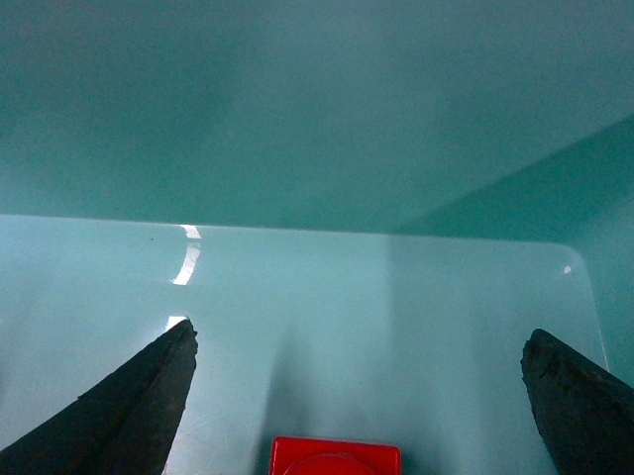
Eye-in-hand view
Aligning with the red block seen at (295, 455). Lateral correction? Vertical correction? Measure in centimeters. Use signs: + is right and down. (-2, 4)
